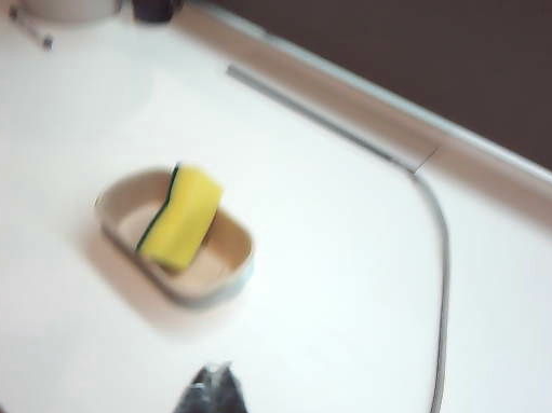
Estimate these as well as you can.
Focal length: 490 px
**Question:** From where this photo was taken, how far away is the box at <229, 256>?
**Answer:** 559 millimeters

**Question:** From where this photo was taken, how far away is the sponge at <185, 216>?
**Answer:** 496 millimeters

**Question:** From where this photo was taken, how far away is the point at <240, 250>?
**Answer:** 546 millimeters

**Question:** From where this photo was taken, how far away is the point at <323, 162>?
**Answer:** 705 millimeters

